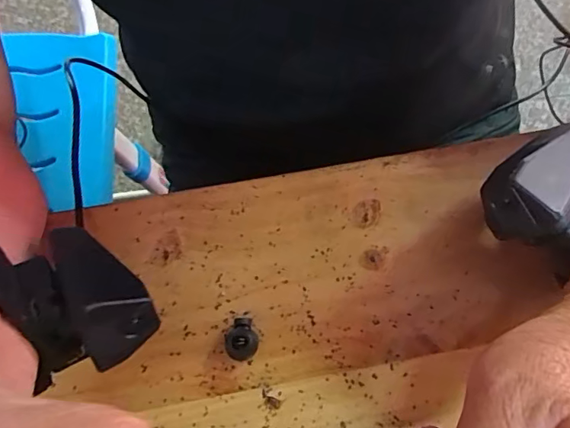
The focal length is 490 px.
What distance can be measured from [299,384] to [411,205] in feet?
0.354

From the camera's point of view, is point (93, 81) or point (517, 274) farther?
point (93, 81)

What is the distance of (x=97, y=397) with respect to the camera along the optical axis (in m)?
0.255

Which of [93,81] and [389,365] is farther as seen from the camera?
[93,81]

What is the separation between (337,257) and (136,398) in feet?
0.394

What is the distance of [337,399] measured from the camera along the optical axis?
239 mm

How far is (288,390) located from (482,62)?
29.2 cm

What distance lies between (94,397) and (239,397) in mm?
71

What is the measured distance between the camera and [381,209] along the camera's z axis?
0.262m

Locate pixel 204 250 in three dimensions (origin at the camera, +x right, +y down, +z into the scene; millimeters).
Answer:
(-42, 19, 268)

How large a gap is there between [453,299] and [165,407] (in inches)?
5.96

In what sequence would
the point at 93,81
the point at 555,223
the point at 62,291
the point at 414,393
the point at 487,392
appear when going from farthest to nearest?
the point at 93,81 > the point at 414,393 > the point at 62,291 > the point at 555,223 > the point at 487,392

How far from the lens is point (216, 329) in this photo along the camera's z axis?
10.08 inches

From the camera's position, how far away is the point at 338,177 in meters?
0.270

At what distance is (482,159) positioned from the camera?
10.22 inches

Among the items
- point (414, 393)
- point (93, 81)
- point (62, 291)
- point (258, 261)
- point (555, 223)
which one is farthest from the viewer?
point (93, 81)

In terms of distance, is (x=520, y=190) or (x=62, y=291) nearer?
(x=520, y=190)

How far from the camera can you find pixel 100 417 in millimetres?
125

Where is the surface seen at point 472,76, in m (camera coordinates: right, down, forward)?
(0.149, -0.108, 0.372)

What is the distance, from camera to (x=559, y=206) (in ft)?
0.582

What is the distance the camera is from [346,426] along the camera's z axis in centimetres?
23.5

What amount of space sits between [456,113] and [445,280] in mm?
175

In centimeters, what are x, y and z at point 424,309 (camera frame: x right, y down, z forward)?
(7.1, 4.8, 24.5)
